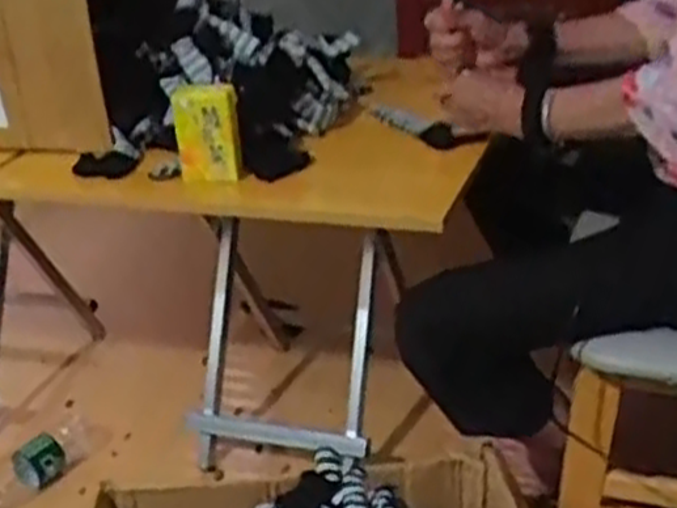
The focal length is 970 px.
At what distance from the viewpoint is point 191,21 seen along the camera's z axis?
3.850ft

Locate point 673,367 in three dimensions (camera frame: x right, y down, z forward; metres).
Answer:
(0.327, 0.110, 0.954)

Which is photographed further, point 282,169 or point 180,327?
point 180,327

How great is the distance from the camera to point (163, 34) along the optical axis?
1.18 m

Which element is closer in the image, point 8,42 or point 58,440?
point 8,42

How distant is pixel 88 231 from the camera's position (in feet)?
4.95

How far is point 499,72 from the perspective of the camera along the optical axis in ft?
3.46

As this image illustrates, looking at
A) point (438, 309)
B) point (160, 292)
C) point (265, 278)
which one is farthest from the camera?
point (265, 278)

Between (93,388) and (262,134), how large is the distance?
639 millimetres

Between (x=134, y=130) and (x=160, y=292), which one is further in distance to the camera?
(x=160, y=292)

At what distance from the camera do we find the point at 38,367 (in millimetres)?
1689

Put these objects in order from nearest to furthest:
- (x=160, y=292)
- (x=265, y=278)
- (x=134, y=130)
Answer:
1. (x=134, y=130)
2. (x=160, y=292)
3. (x=265, y=278)

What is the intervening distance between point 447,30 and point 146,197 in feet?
1.30

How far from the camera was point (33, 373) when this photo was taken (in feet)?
5.55

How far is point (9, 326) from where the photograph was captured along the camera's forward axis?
1.74 meters

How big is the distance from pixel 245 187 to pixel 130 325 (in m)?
0.63

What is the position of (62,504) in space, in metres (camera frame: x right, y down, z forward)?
(-0.401, 0.364, 1.390)

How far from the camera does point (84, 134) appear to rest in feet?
3.83

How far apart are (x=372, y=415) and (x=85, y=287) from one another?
53.8 cm

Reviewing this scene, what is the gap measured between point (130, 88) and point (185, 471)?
578 mm

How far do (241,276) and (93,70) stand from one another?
49.3cm

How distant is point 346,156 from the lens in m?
1.25

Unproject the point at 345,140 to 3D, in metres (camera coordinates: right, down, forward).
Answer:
(0.008, -0.144, 1.230)
